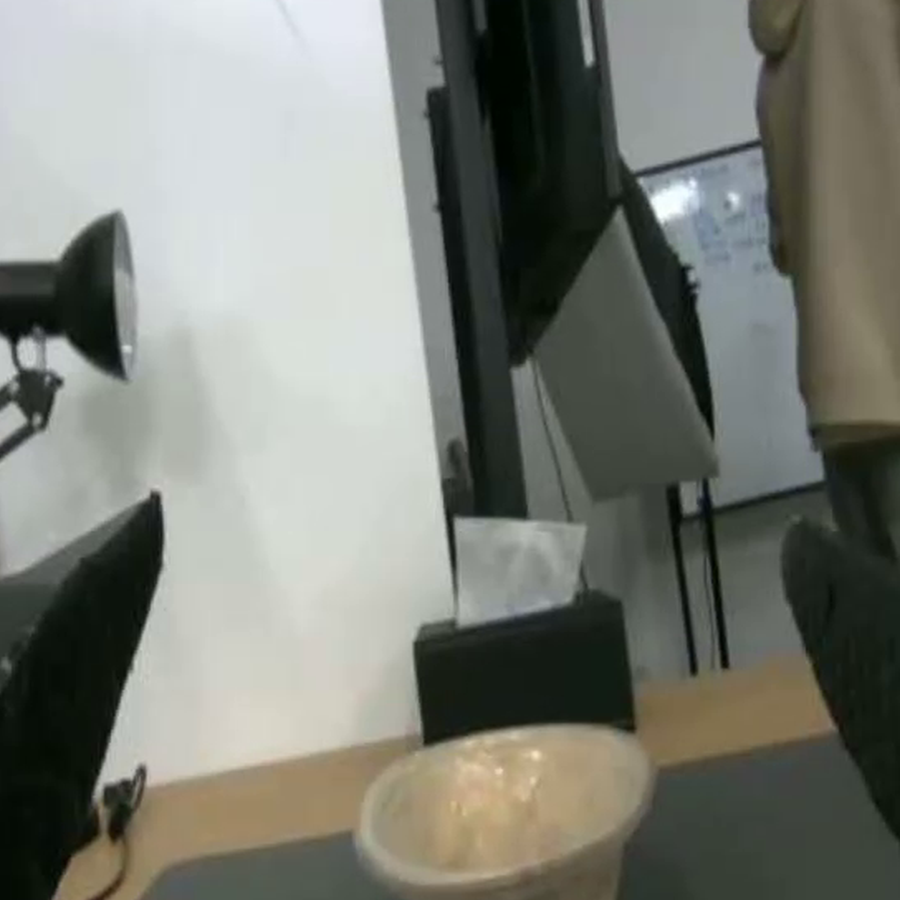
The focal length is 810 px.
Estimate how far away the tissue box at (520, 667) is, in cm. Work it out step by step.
True span ≈ 19.7 cm
Edges: (415, 675), (628, 659)
Span in pixels = √((628 - 415)² + (675 - 659)²) = 214 px
Distance = focal length × true span / span in pixels = 810 × 19.7 / 214 = 74.6 cm
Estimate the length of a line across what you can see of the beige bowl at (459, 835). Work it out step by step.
True span ≈ 13.7 cm
Edges: (364, 807), (617, 883)
Span in pixels = √((617 - 364)² + (883 - 807)²) = 264 px
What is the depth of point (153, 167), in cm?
93.1
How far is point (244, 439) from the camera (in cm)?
93.4
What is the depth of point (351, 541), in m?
0.928
